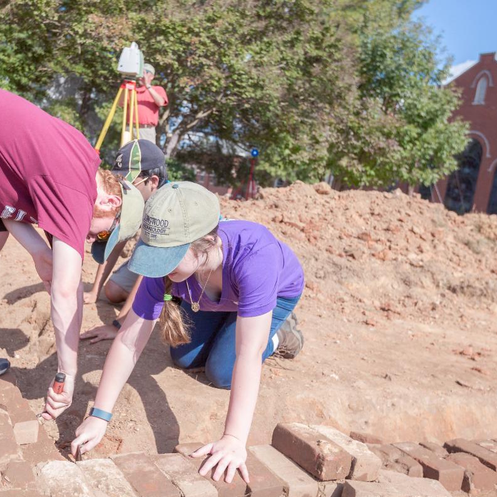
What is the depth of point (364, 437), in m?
3.021
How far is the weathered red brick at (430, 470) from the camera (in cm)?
267.4
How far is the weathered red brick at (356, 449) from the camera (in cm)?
221.1
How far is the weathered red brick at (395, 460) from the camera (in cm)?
268.4
